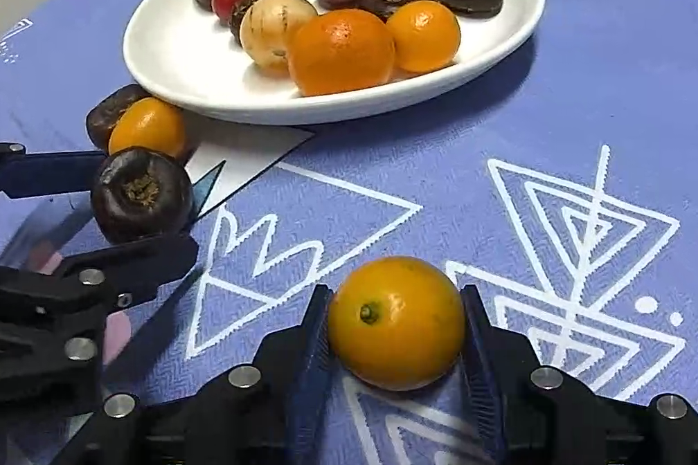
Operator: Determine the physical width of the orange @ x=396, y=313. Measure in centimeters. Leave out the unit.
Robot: 3.3
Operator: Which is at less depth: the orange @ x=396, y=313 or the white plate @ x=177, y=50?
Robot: orange
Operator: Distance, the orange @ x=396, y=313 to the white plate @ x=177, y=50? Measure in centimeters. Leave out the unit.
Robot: 22.2
